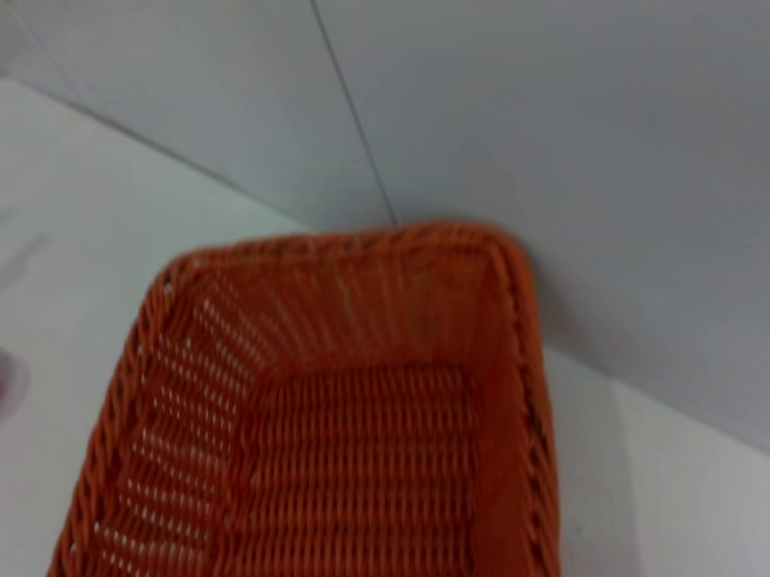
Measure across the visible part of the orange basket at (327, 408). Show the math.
Actual span ≈ 19.6 cm
Edge pixels: (106, 399), (548, 400)
Span in the image = √((548 − 106)² + (400 − 399)²) = 442 px
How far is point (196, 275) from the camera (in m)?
0.361
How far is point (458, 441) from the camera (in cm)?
36.2
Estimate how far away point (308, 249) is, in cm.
34.6
